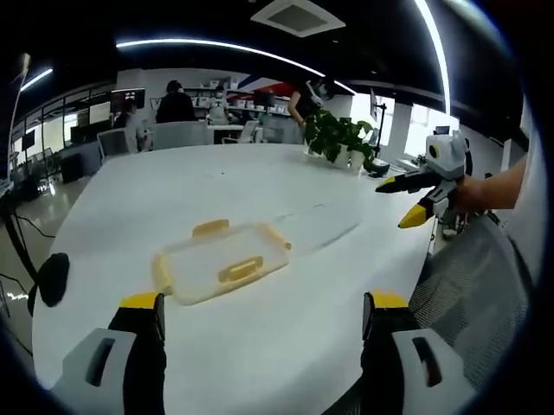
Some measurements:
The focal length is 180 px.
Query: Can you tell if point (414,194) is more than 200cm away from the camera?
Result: Nope.
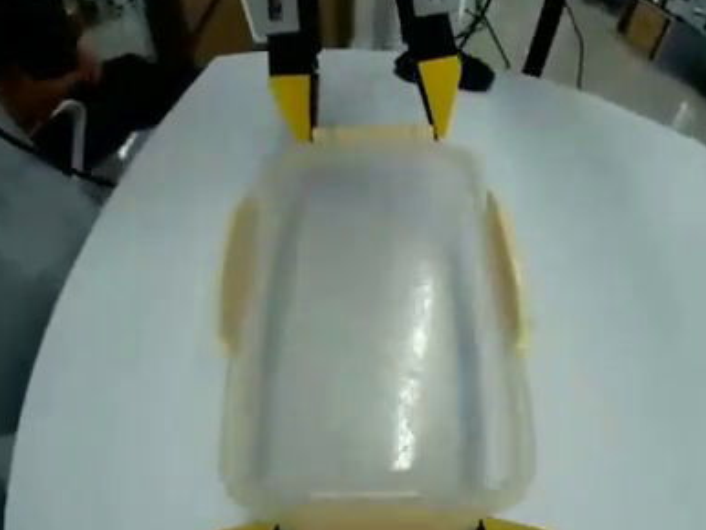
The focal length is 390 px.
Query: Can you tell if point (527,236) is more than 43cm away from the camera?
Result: Nope.
